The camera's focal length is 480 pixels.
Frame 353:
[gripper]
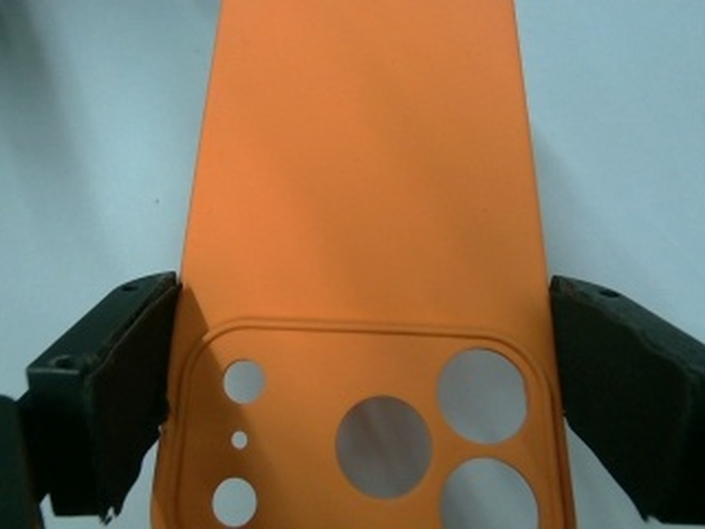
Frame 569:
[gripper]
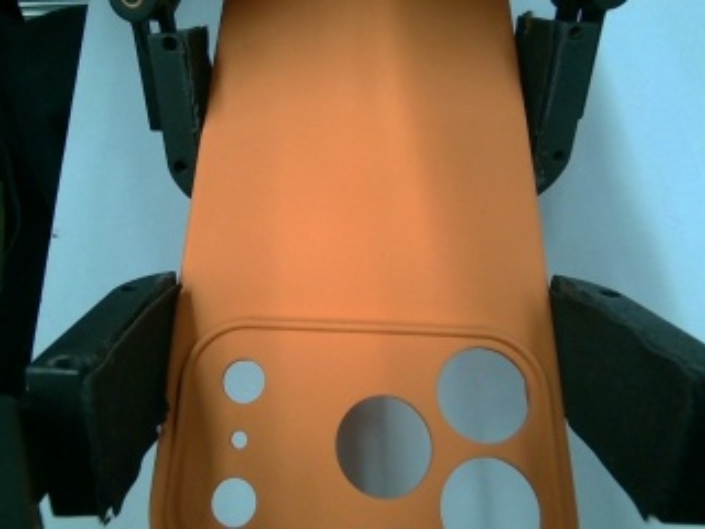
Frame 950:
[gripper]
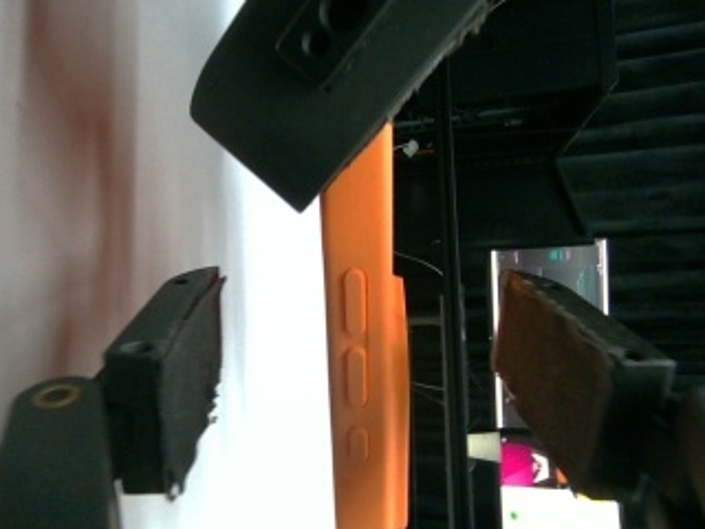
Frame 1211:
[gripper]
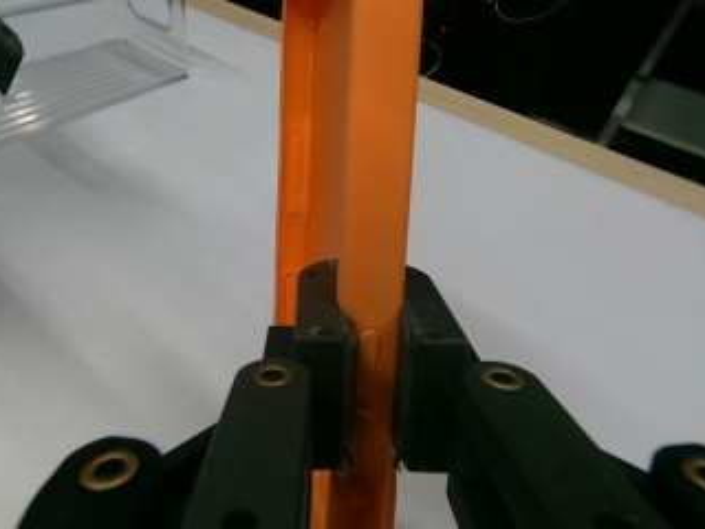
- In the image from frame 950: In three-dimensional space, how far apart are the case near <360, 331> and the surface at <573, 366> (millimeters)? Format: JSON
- {"estimate_mm": 33}
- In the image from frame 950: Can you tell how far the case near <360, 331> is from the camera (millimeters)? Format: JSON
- {"estimate_mm": 79}
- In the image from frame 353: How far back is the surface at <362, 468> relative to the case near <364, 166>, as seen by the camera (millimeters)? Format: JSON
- {"estimate_mm": 46}
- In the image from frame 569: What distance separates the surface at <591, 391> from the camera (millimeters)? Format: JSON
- {"estimate_mm": 78}
